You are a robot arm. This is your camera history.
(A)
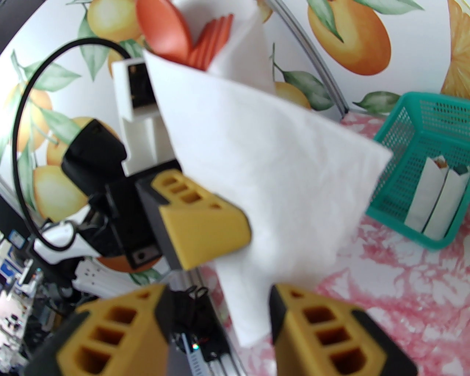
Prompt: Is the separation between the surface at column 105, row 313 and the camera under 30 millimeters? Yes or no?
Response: No

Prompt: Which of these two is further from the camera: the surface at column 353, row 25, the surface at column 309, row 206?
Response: The surface at column 353, row 25

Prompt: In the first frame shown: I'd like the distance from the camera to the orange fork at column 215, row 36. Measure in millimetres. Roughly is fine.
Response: 87 millimeters

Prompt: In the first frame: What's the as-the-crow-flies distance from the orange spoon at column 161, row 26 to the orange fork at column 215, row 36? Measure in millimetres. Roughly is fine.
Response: 28 millimeters

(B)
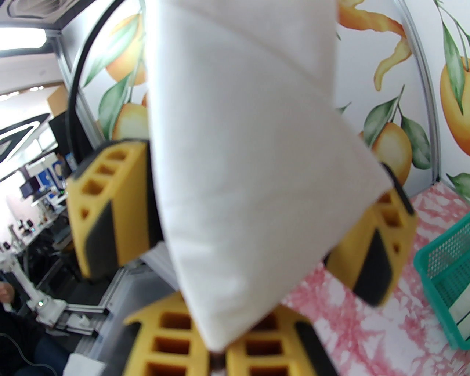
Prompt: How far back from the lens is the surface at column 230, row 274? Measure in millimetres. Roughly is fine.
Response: 53 millimeters

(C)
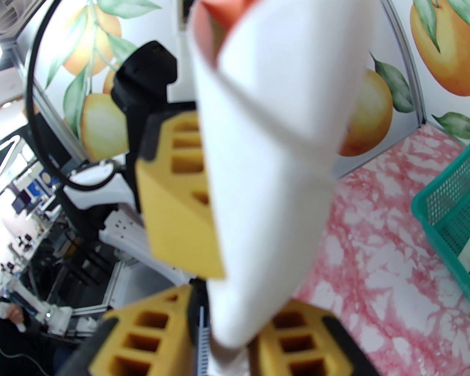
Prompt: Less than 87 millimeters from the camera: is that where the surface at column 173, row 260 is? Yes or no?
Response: Yes

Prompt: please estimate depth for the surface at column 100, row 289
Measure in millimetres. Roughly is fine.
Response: 2397 millimeters

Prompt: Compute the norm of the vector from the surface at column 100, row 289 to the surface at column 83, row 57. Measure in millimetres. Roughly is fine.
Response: 2709 millimeters

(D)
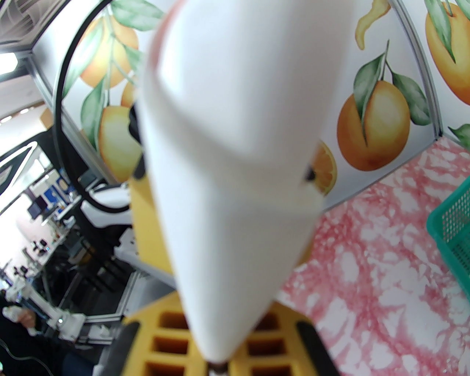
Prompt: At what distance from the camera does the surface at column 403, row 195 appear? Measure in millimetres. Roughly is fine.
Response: 477 millimeters

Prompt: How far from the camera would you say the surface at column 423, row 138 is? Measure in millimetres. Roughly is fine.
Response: 575 millimeters

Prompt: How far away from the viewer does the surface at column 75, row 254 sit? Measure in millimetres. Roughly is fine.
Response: 2547 millimeters

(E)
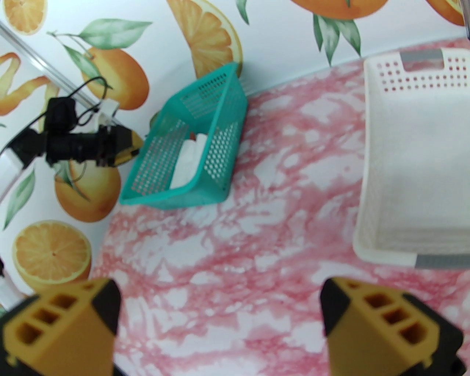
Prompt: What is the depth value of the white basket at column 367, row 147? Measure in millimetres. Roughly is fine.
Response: 223 millimeters

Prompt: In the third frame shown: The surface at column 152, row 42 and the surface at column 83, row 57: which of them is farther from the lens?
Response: The surface at column 83, row 57

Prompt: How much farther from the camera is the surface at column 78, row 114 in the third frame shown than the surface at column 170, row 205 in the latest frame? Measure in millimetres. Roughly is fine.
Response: 97 millimeters

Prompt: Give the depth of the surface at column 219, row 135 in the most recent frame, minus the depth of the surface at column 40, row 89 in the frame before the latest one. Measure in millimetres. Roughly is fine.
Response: -138 millimeters

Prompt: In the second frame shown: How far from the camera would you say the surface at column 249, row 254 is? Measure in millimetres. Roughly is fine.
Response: 54 millimeters

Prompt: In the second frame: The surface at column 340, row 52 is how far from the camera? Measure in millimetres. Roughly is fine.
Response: 522 millimeters

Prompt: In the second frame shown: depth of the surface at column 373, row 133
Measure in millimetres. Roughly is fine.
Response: 596 millimeters

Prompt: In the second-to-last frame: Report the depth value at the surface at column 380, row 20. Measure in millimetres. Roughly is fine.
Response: 438 millimeters

